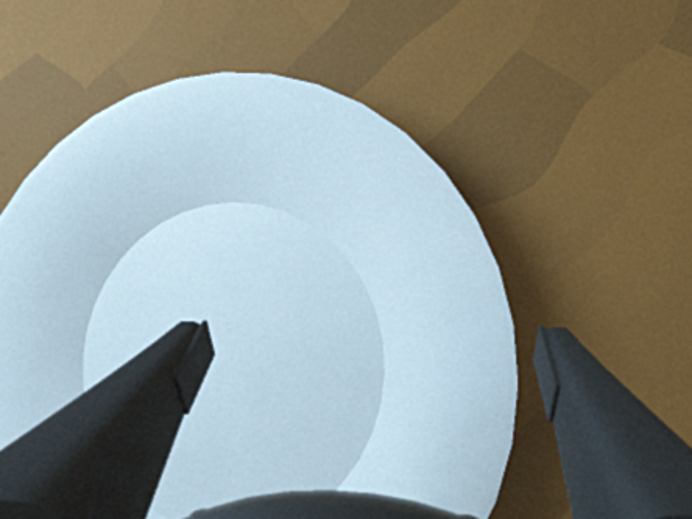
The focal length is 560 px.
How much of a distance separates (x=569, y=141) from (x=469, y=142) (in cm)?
3.4

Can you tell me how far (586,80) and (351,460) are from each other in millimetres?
154

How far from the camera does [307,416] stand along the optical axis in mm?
201

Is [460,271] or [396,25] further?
[396,25]

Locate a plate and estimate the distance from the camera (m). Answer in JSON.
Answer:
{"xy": [284, 284], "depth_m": 0.208}

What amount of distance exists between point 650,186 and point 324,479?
0.489ft

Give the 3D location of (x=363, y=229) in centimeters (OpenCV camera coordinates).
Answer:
(0.6, -1.0, 19.6)

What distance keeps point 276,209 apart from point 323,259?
26mm

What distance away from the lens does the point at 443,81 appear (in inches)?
7.90

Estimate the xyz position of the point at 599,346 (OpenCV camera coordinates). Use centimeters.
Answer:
(8.3, 2.9, 17.8)

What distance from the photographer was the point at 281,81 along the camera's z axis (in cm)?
20.2

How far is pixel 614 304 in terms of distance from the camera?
0.177 m

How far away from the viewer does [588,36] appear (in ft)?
0.613

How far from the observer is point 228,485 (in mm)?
208

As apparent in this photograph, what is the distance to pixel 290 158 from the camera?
204mm

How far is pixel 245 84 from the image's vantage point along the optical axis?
20.6cm
